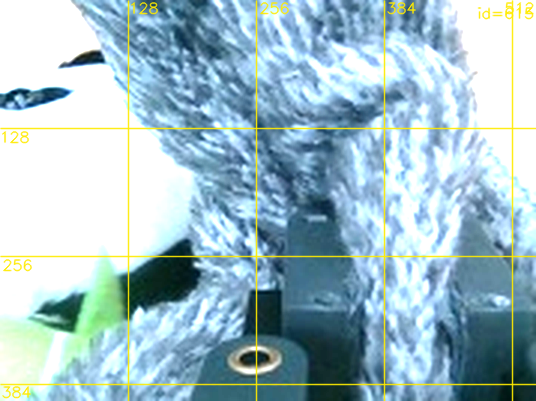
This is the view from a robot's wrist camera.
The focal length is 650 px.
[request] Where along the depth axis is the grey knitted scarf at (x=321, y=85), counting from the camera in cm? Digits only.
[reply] 8.9
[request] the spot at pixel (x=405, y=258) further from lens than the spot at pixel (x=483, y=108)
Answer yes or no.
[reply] no
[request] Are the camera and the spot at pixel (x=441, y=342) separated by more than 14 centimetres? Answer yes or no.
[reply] no
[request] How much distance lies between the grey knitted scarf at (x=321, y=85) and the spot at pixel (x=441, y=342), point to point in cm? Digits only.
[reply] 3.8
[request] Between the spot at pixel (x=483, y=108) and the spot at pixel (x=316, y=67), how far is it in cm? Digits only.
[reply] 17.3
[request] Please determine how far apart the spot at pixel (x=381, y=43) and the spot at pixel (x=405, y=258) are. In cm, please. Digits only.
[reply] 3.0
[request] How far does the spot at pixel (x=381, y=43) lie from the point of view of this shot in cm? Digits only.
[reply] 8.9
